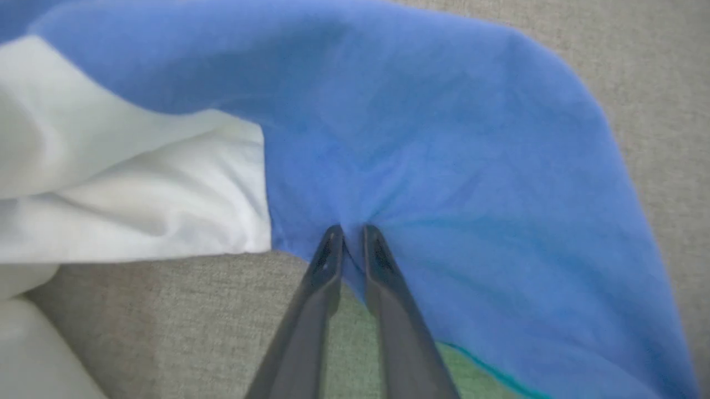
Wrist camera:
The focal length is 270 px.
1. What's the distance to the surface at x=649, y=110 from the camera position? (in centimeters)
11.2
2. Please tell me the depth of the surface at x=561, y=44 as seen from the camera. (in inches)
4.5
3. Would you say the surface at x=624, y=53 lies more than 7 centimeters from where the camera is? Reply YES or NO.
YES
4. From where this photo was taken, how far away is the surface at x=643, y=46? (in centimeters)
11.9
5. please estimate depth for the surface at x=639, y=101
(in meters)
0.113
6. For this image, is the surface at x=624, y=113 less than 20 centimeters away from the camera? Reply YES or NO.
YES
